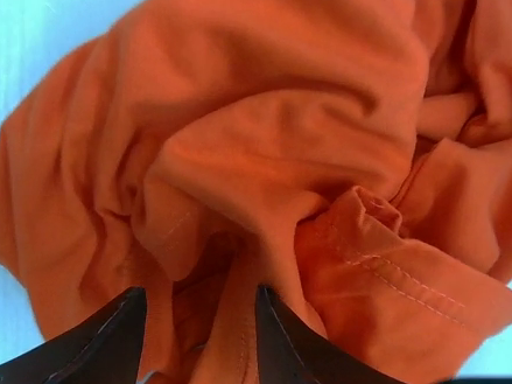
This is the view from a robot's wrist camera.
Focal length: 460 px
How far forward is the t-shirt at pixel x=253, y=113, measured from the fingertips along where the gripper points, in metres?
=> 0.041 m
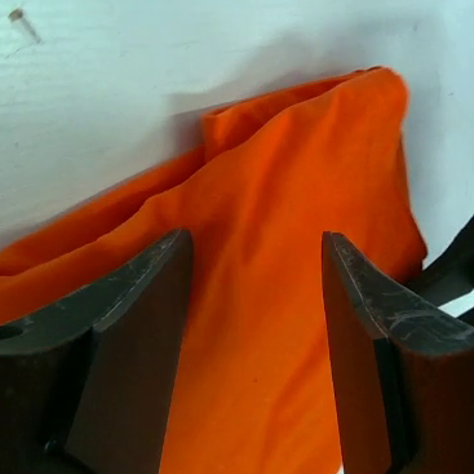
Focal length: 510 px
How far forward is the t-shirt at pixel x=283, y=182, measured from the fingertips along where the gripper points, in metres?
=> 0.034 m
